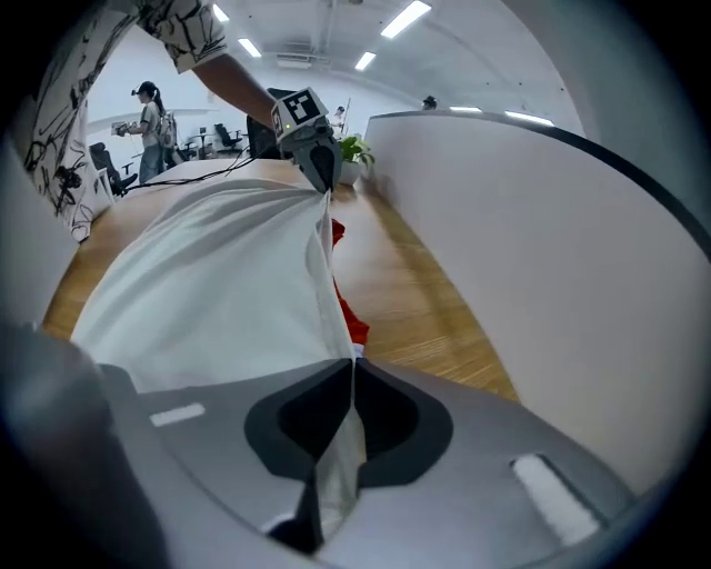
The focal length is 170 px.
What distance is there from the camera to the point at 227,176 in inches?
14.09

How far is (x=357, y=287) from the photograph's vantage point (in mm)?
188

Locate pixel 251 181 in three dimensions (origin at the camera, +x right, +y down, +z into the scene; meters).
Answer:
(-0.209, -0.196, 0.281)

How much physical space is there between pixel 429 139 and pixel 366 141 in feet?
1.53

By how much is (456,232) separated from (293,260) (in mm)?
235

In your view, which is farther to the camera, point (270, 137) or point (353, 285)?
point (270, 137)

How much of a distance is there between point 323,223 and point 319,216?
1.9 cm

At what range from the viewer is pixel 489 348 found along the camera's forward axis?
0.16 metres

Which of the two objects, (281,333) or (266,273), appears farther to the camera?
(266,273)

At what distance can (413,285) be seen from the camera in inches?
8.42

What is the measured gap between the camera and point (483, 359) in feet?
0.50

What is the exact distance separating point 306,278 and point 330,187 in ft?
0.78

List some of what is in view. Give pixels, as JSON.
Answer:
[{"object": "curved white wall", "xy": [534, 245]}]

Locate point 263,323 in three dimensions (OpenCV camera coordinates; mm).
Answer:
(-77, 39, 129)

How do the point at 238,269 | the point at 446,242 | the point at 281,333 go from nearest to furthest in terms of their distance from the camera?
the point at 281,333 → the point at 238,269 → the point at 446,242

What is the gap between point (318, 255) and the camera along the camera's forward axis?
176mm

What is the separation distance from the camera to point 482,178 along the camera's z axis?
6.96 inches

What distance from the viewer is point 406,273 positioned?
226 millimetres
